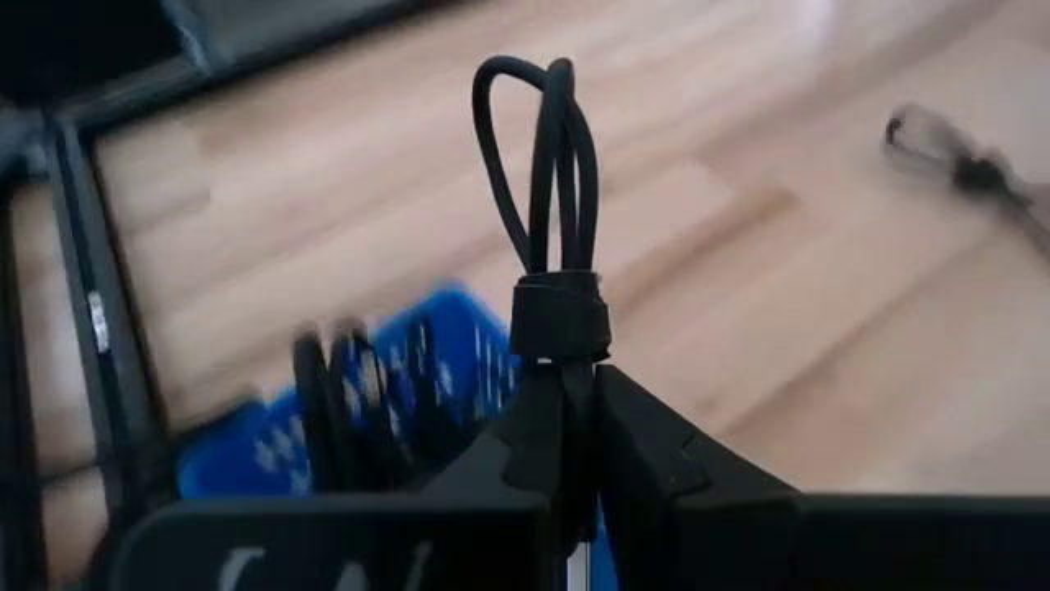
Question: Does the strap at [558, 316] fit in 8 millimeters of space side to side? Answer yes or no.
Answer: No

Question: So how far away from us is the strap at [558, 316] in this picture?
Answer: 98 millimeters

